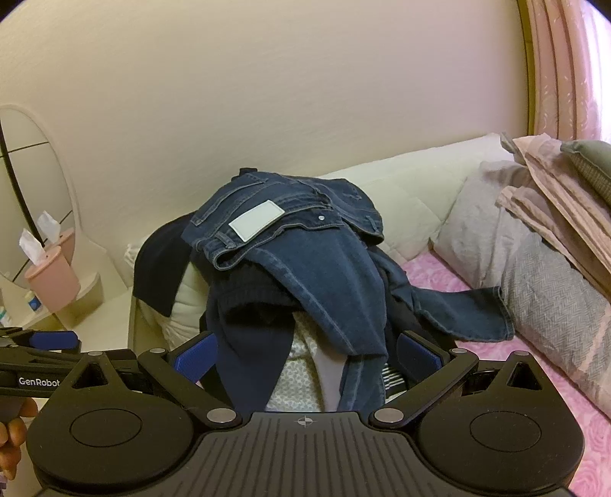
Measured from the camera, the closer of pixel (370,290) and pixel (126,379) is pixel (126,379).
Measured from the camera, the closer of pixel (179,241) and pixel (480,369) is pixel (480,369).
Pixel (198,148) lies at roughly 62 centimeters from the camera.
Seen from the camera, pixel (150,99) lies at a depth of 52 centimeters.
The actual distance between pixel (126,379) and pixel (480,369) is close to 12 centimeters.
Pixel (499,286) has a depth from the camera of 59 centimeters.
